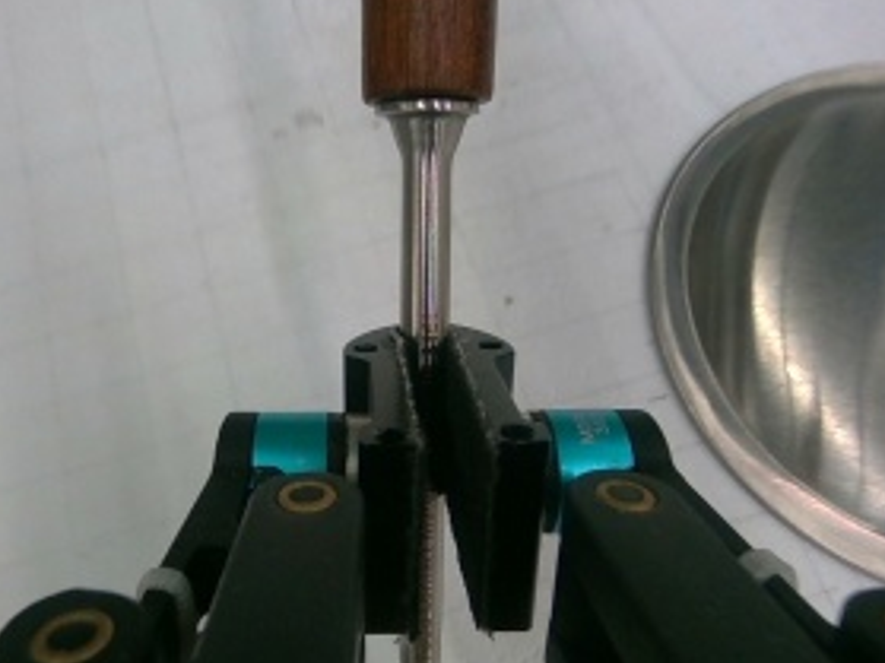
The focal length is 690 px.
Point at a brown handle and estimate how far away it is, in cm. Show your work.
Position in the image: (429, 36)
Edges: (363, 42), (493, 42)
Apparent size = 493 - 363 = 130 px
True size ≈ 1.7 cm
Distance = focal length * true size / apparent size = 690 * 1.7 / 130 = 9.0 cm
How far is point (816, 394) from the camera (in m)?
0.16
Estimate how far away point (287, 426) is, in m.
0.09
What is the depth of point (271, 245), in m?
0.19
